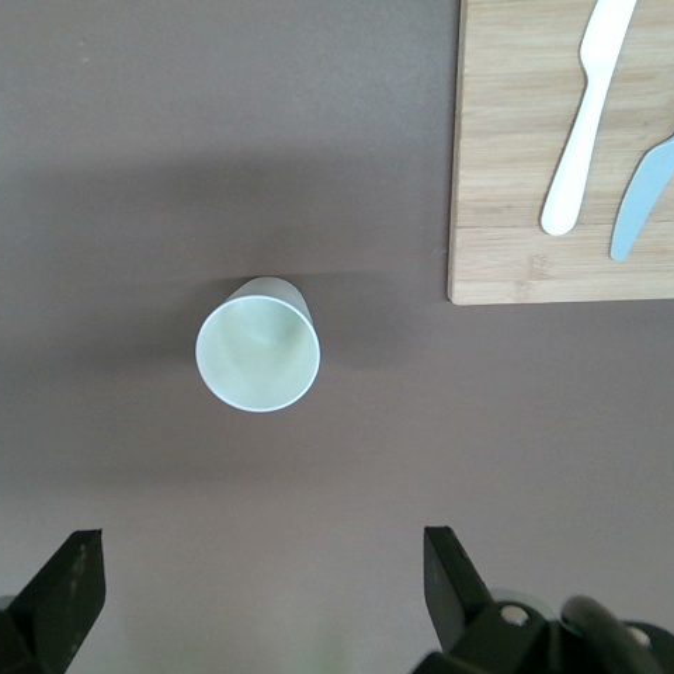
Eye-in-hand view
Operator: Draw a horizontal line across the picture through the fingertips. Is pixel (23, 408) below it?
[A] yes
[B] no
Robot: [B] no
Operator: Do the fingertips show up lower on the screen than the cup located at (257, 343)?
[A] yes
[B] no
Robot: [A] yes
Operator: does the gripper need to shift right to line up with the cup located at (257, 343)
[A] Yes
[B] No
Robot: [B] No
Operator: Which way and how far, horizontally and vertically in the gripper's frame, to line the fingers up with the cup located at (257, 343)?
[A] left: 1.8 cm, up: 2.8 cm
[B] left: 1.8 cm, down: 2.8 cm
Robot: [A] left: 1.8 cm, up: 2.8 cm
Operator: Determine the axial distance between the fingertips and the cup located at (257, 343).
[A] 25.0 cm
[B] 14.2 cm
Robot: [A] 25.0 cm
